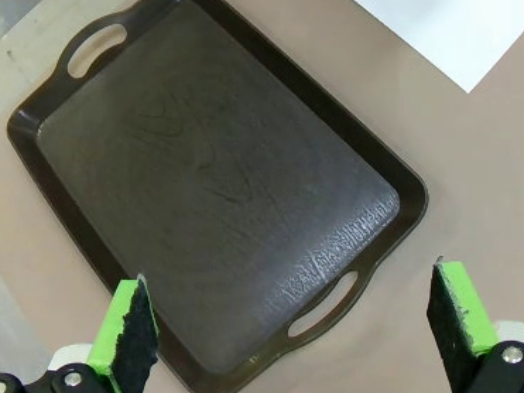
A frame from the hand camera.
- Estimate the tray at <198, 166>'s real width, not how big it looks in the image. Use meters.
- 0.291 meters.
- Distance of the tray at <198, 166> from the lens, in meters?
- 0.520 meters.
